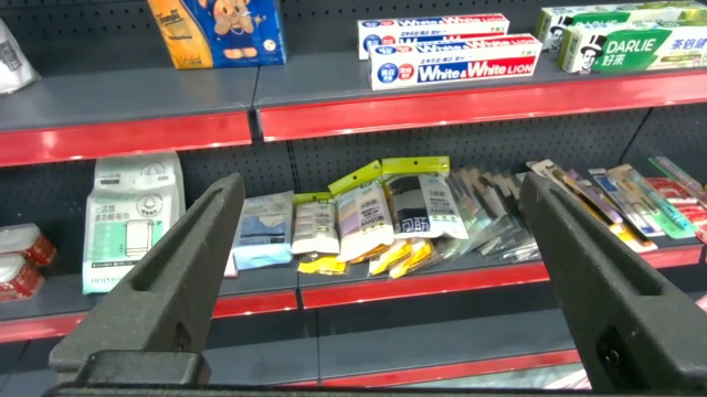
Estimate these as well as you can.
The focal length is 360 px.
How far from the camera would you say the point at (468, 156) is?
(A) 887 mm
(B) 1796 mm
(A) 887 mm
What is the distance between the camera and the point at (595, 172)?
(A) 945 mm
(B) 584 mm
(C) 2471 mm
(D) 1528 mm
(A) 945 mm
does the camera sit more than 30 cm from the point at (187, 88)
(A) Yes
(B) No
(A) Yes
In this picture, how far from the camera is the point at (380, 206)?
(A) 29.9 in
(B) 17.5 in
(A) 29.9 in
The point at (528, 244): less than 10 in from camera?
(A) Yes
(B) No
(B) No
